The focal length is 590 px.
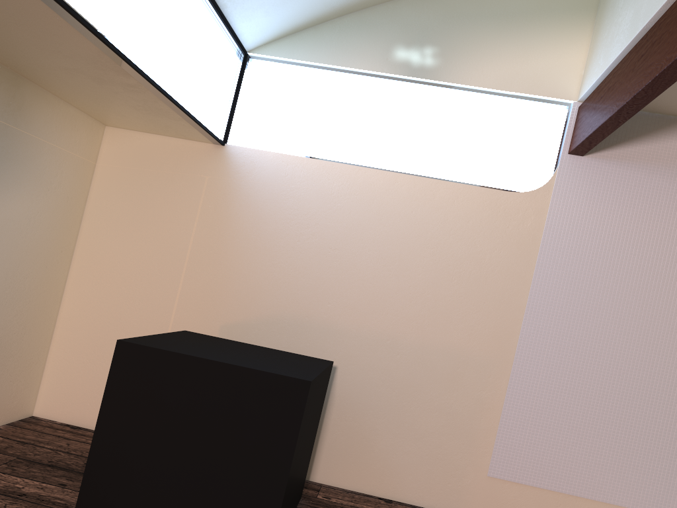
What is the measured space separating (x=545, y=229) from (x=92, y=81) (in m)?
2.57

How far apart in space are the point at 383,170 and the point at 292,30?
3.49 ft

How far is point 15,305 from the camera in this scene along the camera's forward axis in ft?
10.9

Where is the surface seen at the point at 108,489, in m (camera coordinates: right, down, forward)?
(-1.00, 0.91, 2.53)

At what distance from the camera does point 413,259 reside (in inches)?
139

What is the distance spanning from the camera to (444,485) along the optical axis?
3479 mm

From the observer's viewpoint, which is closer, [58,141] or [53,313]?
[58,141]

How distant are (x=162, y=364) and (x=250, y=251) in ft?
4.13

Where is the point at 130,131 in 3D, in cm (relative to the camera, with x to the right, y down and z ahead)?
(-134, -94, 378)

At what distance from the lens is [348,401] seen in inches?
139

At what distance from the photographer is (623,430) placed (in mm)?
3361

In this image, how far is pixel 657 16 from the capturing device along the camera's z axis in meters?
2.45

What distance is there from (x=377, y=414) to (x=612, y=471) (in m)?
1.38

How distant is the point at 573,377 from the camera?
134 inches

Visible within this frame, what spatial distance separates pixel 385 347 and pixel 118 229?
185cm

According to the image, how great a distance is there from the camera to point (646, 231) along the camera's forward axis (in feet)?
11.1

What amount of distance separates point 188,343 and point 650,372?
2574mm

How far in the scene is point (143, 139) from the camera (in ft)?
12.3

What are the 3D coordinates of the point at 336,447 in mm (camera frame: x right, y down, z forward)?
(-14, 1029, 3547)

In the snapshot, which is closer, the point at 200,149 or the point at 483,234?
the point at 483,234
